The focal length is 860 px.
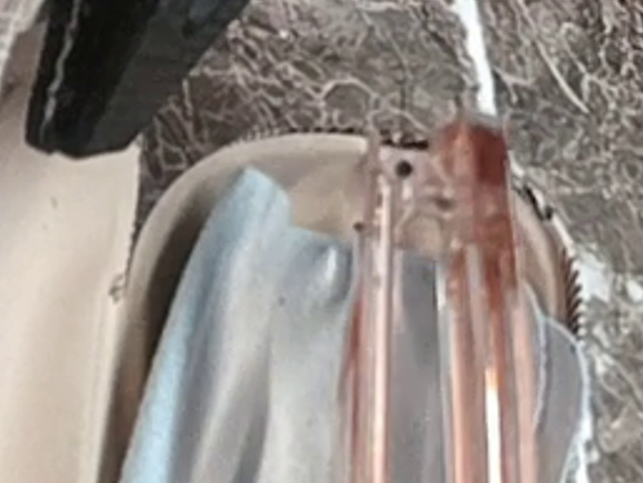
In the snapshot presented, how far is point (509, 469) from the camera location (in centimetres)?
10.6

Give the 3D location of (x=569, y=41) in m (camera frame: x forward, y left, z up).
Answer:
(0.190, -0.057, 0.047)

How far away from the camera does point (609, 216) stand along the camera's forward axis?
0.177 metres

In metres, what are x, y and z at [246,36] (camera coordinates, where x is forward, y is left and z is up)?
(0.162, 0.015, 0.039)

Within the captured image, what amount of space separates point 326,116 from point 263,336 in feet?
0.180

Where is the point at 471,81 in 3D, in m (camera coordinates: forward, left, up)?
(0.176, -0.031, 0.034)

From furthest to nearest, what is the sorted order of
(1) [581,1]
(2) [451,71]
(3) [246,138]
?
(1) [581,1], (2) [451,71], (3) [246,138]

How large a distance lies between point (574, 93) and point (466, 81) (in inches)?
1.09

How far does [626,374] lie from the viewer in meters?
0.166

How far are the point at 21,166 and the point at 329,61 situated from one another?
3.93 inches

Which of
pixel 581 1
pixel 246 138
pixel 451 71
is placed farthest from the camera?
pixel 581 1

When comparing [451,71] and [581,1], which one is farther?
[581,1]

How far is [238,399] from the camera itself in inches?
4.67

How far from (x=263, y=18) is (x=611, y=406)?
103 mm

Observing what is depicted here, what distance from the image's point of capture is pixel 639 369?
16.7cm

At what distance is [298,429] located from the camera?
12.0cm

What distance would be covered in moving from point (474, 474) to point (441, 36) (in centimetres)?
10.2

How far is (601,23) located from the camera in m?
0.196

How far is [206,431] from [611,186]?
10.9 cm

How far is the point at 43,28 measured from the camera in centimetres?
6.9

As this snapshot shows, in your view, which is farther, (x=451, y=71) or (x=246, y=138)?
(x=451, y=71)

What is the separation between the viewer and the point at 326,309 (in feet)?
0.415
